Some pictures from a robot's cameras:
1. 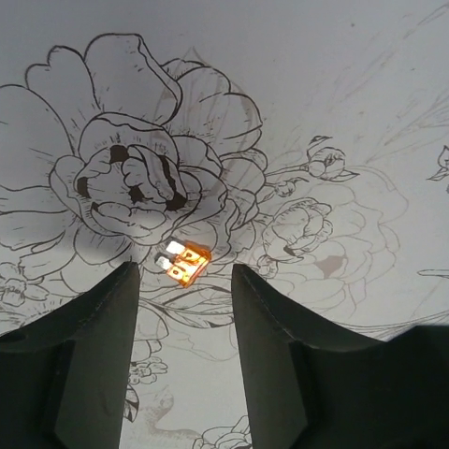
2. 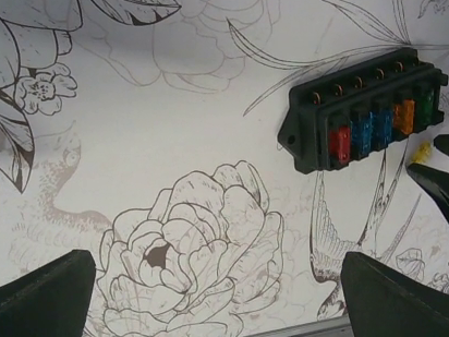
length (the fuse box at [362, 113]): 105mm
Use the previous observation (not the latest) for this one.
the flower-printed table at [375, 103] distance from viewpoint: 129mm
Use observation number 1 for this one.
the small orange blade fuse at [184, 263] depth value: 158mm
